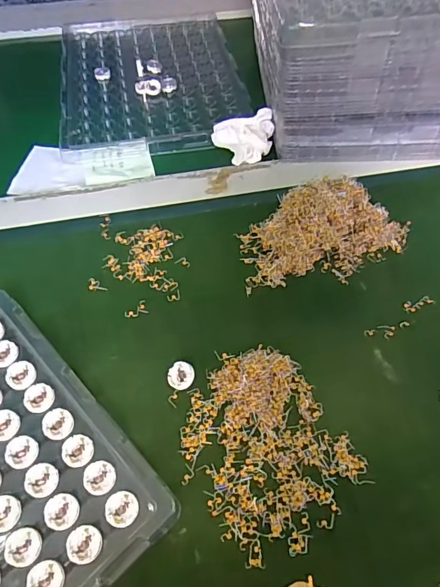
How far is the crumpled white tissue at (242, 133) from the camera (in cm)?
53.9
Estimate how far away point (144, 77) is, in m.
0.648
